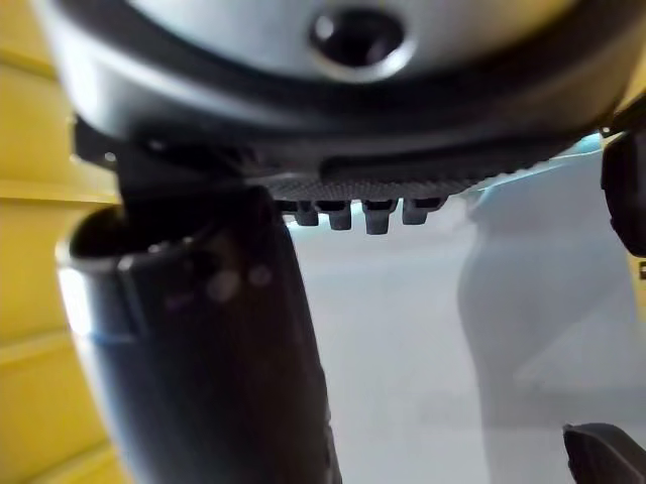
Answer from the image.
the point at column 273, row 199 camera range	2.4 in
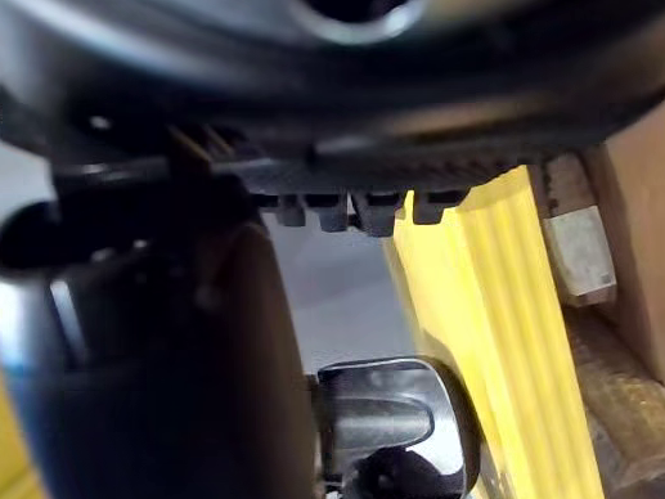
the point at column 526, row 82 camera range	2.0 in
